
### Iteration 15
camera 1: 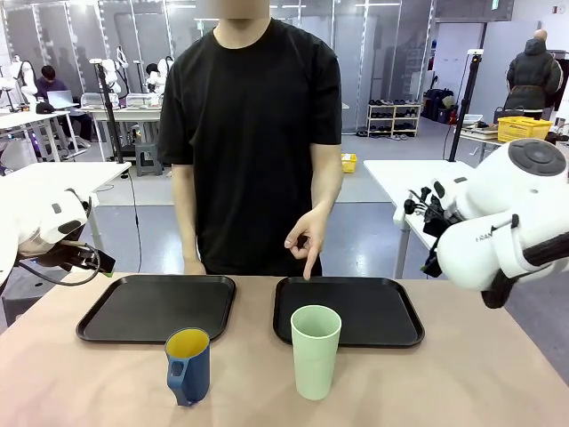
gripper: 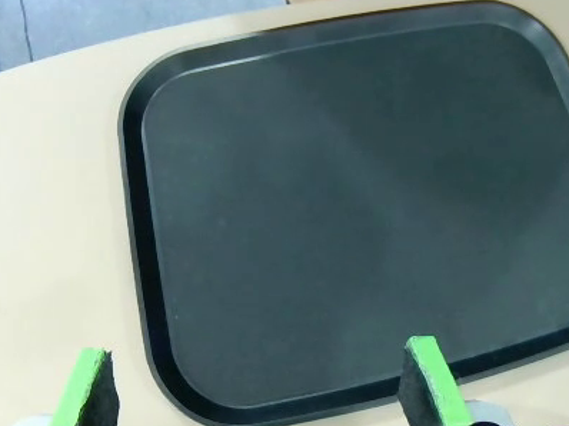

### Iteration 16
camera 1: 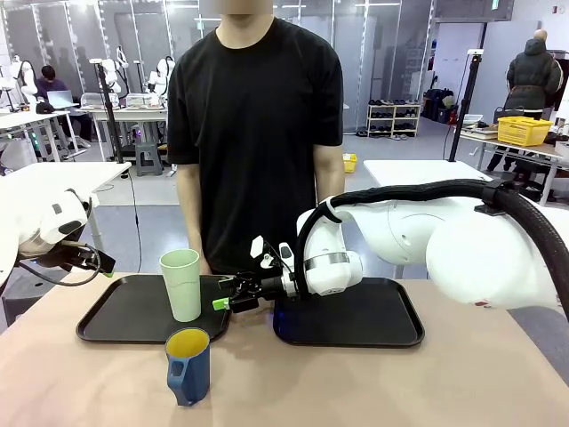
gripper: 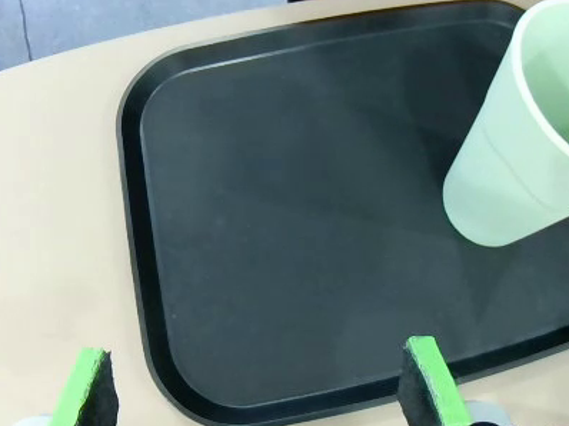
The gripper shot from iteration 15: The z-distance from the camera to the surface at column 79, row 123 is 0.367 metres.
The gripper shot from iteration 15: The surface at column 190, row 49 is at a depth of 0.364 metres.
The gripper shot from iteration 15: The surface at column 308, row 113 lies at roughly 0.358 metres from the camera.
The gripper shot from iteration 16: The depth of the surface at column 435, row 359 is 0.126 metres.
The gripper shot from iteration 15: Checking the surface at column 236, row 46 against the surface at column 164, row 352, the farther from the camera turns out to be the surface at column 236, row 46.
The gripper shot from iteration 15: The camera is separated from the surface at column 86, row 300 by 0.329 metres.
